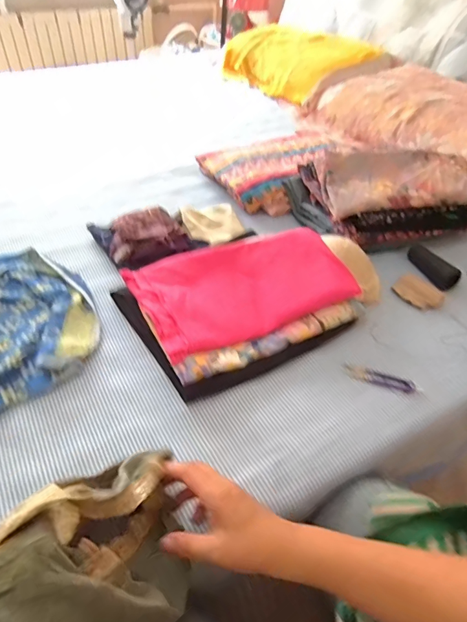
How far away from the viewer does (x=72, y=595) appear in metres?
0.30

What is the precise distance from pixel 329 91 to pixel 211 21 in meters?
1.46

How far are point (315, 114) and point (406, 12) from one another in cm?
53.0

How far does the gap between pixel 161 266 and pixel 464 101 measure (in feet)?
3.04

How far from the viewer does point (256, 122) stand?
1.35m

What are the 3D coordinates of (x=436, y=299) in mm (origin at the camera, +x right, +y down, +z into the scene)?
(344, -20, 720)

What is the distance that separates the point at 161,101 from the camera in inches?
59.56

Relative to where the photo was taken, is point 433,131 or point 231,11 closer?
point 433,131

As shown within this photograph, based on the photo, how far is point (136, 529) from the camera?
42.2cm

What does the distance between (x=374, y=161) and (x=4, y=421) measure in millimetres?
769

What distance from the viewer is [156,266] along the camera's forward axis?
0.67 m

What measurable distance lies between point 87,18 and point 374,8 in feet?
4.78

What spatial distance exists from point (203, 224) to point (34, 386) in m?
0.43

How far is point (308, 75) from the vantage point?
1.30 meters

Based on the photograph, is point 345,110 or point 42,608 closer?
point 42,608

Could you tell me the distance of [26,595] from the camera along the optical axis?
0.30 meters

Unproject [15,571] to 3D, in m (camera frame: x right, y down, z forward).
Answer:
(-0.155, 0.186, 0.303)

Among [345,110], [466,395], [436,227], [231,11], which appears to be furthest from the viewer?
[231,11]

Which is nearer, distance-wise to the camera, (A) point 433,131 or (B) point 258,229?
(B) point 258,229

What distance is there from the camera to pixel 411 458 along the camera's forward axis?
601 mm

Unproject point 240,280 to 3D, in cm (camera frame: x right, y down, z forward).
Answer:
(1.2, -4.8, 66.9)

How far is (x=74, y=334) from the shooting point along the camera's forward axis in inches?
24.15

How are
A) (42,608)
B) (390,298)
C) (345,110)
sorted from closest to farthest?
(42,608), (390,298), (345,110)
